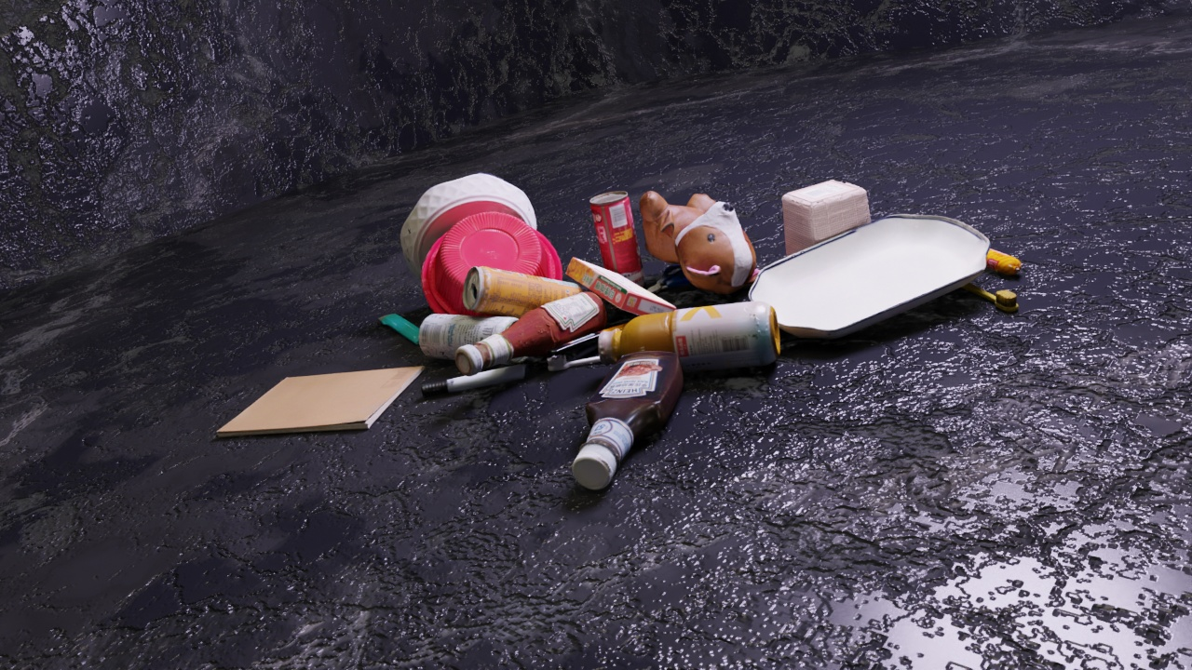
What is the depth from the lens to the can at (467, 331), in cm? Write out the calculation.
Opposite edges: (421, 323), (509, 326)
Real size across the view ≈ 11.0 cm
Apparent size = √((509 − 421)² + (326 − 323)²) = 88 px
Focal length ≈ 850 px
Distance from the camera = focal length × real size ÷ apparent size = 850 × 11.0 ÷ 88 = 106.2 cm
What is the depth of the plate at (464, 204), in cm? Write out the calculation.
Opposite edges: (401, 246), (528, 197)
Real size across the view ≈ 20.3 cm
Apparent size = √((528 − 401)² + (246 − 197)²) = 136 px
Distance from the camera = focal length × real size ÷ apparent size = 850 × 20.3 ÷ 136 = 126.9 cm
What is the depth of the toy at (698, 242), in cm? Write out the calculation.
Opposite edges: (645, 243), (752, 243)
Real size across the view ≈ 14.0 cm
Apparent size = 752 − 645 = 107 px
Distance from the camera = focal length × real size ÷ apparent size = 850 × 14.0 ÷ 107 = 111.2 cm
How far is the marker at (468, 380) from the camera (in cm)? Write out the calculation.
Opposite edges: (422, 393), (527, 369)
Real size across the view ≈ 12.6 cm
Apparent size = √((527 − 422)² + (393 − 369)²) = 108 px
Distance from the camera = focal length × real size ÷ apparent size = 850 × 12.6 ÷ 108 = 99.2 cm
